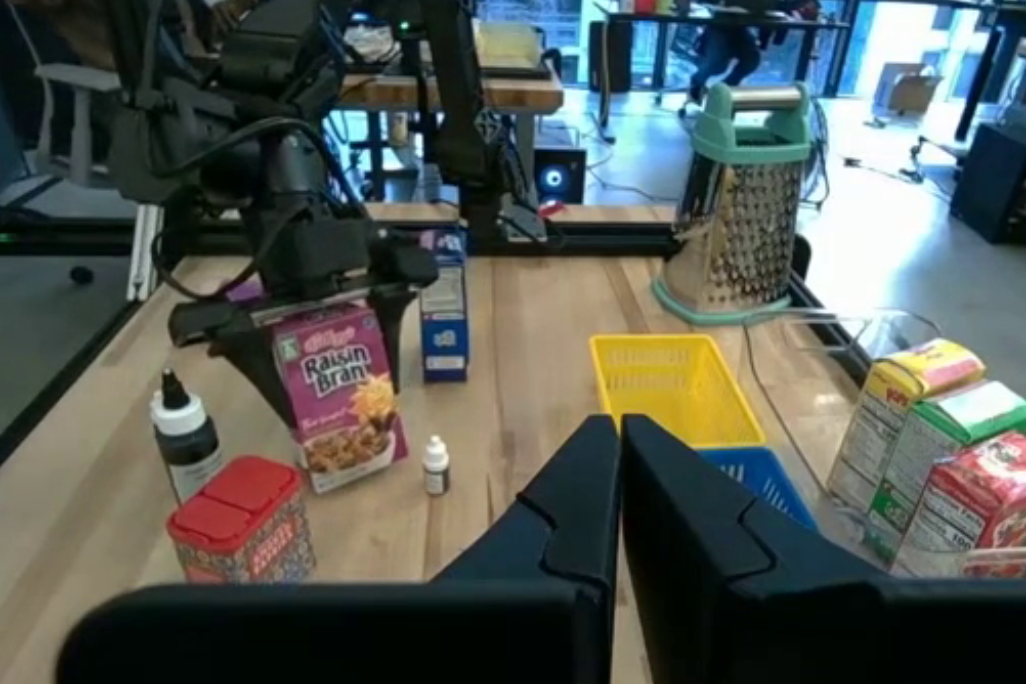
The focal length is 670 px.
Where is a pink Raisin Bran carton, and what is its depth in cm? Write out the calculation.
Position in the image: (328, 340)
Opposite edges: (294, 406), (392, 384)
Span in pixels = √((392 - 294)² + (406 - 384)²) = 100 px
True span ≈ 6.9 cm
Depth = focal length · true span / span in pixels = 670 · 6.9 / 100 = 46.2 cm
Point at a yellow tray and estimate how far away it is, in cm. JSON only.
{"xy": [664, 373], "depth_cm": 60.4}
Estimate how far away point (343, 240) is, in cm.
42.7
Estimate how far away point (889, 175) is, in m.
3.920
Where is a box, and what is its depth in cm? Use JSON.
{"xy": [992, 502], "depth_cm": 34.2}
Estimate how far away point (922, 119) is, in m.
4.583
